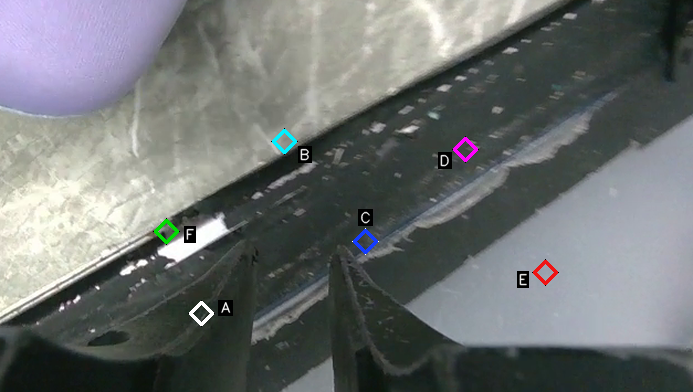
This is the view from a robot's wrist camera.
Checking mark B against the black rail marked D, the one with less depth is mark B.
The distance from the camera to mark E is 35 cm.
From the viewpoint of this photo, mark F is 19 cm away.
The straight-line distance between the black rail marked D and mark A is 19 cm.
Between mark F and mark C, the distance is 10 cm.
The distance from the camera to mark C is 25 cm.
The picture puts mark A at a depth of 9 cm.
